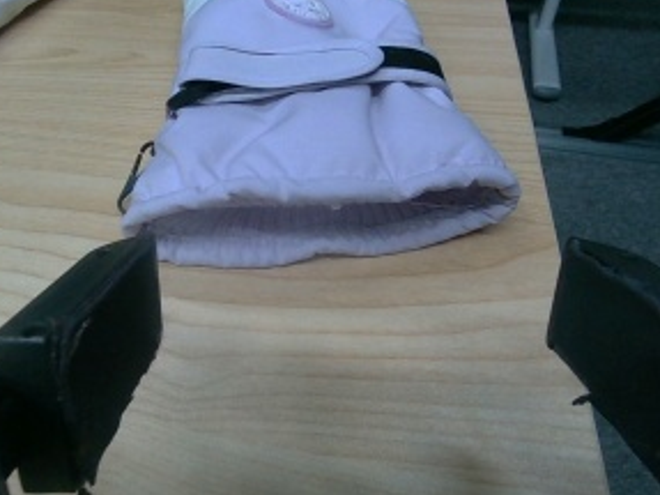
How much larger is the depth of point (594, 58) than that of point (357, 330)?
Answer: 137.8cm
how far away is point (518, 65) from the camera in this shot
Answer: 24.6cm
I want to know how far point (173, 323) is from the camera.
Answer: 14.1cm
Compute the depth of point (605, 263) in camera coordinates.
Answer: 8.2cm
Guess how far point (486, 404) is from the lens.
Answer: 12.6cm
